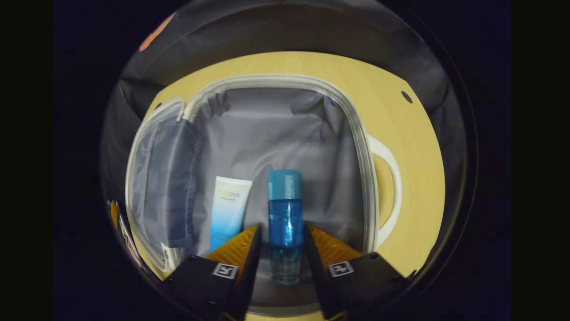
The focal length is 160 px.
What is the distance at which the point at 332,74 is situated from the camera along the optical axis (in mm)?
343

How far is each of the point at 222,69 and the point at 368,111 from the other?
42.5 centimetres

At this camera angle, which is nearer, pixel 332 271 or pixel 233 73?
pixel 332 271

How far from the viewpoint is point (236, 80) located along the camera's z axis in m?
0.189

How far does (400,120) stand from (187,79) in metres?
0.626

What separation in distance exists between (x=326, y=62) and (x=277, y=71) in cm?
15.3

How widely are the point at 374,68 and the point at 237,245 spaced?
23.56 inches

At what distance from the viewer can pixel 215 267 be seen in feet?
0.196

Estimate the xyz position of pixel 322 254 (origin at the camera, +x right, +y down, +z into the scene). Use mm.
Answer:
(25, 69, 84)

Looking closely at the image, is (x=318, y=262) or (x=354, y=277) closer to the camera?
(x=354, y=277)

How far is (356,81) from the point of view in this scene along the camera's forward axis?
0.332 metres

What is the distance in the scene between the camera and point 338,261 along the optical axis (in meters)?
0.073

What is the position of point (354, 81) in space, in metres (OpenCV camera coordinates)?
(0.181, -0.234, 0.332)

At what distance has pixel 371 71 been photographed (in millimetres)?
358

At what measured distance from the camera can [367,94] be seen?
31.5 centimetres

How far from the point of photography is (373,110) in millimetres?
296

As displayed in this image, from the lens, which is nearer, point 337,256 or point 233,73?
point 337,256
